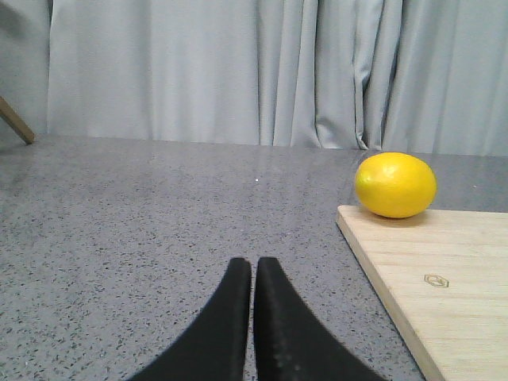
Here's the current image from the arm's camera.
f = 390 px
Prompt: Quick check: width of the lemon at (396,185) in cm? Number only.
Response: 7.5

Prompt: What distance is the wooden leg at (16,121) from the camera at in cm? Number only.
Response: 59.0

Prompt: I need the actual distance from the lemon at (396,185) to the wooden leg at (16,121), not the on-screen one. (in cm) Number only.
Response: 54.5

